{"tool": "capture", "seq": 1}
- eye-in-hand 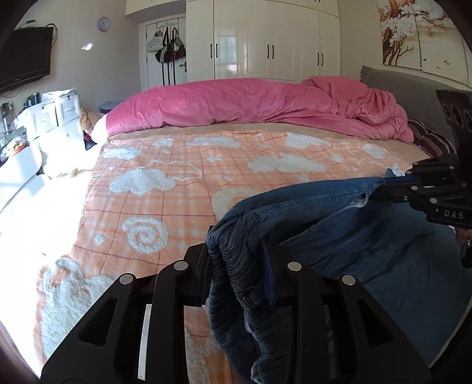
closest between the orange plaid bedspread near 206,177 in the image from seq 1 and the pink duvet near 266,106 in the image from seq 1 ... orange plaid bedspread
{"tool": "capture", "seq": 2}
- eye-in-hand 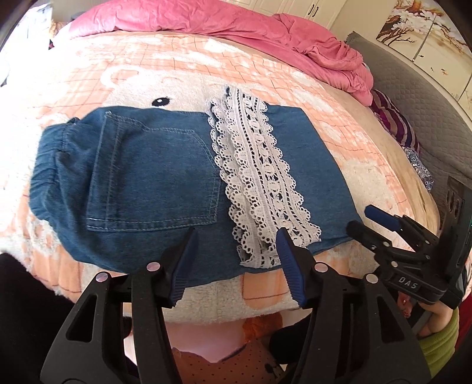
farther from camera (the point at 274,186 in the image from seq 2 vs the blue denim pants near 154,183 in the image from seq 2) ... point at 274,186 in the image from seq 2
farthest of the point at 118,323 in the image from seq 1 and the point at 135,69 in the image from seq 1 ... point at 135,69 in the image from seq 1
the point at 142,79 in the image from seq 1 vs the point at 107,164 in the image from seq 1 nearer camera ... point at 107,164 in the image from seq 1
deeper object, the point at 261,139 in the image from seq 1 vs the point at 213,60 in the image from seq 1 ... point at 213,60 in the image from seq 1
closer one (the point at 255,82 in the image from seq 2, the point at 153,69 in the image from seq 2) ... point at 153,69 in the image from seq 2
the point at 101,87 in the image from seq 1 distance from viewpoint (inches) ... 58.6
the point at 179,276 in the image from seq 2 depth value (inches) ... 2.8
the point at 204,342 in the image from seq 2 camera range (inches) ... 16.2
